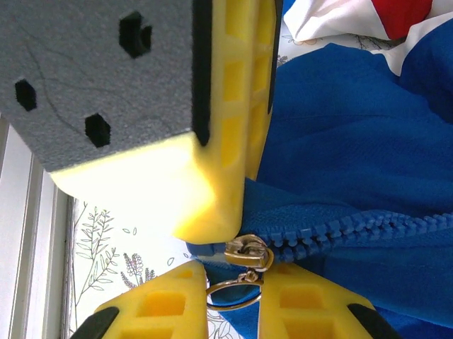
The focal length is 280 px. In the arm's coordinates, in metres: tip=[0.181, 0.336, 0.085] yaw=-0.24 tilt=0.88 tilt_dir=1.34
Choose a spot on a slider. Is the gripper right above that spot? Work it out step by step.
Slider: pixel (248, 253)
Going straight down, the gripper lands at: (232, 274)
Offset right in the image ≈ 0.004 m
Offset up in the image ≈ 0.004 m
Image right, in the arm's axes = (cos(yaw), sin(yaw)) = (cos(-0.24), sin(-0.24)) = (0.971, -0.238)
Image up, in the arm's axes = (-sin(yaw), cos(yaw)) = (0.238, 0.971)
Move = offset right · image right + offset up · image up = 0.004 · (0.971, -0.238) + 0.004 · (0.238, 0.971) = (0.005, 0.003) m
New position = tip + move = (0.181, 0.336) + (0.005, 0.003) = (0.186, 0.339) m
Length of the move = √(0.005² + 0.003²) = 0.006 m
Lined up (within 0.02 m)? 0.006 < 0.02, so yes
